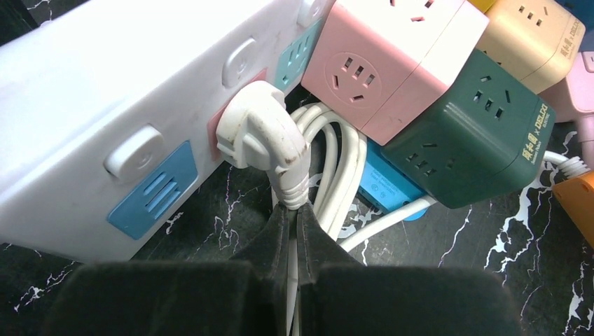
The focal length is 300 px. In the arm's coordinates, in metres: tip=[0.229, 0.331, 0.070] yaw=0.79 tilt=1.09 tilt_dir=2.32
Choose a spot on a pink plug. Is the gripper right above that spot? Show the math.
Pink plug: at (568, 96)
Spot straight below the gripper: (287, 217)
Offset right in the image ≈ 0.195 m
Offset up in the image ≈ 0.080 m
Image right, in the arm's axes = (cos(yaw), sin(yaw)) = (cos(0.79), sin(0.79)) = (0.704, 0.710)
Image up, in the arm's axes = (-sin(yaw), cos(yaw)) = (-0.710, 0.704)
Move = offset right × image right + offset up × image up = 0.195 × (0.704, 0.710) + 0.080 × (-0.710, 0.704) = (0.080, 0.195) m
Goal = tip + move = (0.229, 0.331) + (0.080, 0.195) = (0.309, 0.526) m
Distance to move = √(0.080² + 0.195²) = 0.211 m
Lined up (within 0.02 m)? 0.211 ≥ 0.02, so no
